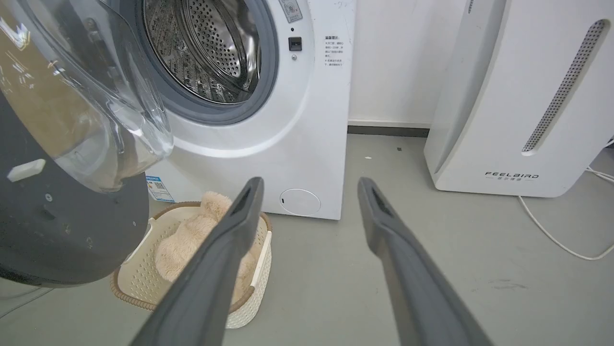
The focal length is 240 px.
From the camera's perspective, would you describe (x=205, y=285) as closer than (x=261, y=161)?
Yes

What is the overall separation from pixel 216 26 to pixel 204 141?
16.43 inches

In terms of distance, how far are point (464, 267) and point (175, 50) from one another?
3.116ft

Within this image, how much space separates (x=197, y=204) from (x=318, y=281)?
13.86 inches

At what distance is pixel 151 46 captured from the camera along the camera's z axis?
0.519 m

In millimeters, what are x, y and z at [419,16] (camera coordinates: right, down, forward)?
(359, -486, 732)

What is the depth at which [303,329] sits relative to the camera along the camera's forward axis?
19.33 inches

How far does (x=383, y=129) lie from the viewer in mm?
1008

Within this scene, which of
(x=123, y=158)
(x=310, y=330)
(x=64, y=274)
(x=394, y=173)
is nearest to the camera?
(x=64, y=274)

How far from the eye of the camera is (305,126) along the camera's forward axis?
0.484 metres

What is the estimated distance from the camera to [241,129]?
1.777ft

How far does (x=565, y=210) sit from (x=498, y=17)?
24.19 inches

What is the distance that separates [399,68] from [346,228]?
0.601 m

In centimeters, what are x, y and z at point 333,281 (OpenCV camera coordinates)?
(6.6, 26.8, 56.6)

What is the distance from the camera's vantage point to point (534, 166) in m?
0.627

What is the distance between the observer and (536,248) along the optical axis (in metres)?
0.593

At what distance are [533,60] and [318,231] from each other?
62.7 cm

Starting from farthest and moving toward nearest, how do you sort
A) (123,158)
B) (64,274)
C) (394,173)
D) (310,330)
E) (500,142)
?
(394,173) > (500,142) > (310,330) > (123,158) > (64,274)

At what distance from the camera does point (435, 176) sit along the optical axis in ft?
2.454

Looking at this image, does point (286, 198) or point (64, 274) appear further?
point (286, 198)

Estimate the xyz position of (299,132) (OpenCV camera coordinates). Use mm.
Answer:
(-14, -79, 497)

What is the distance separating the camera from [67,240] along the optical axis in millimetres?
195
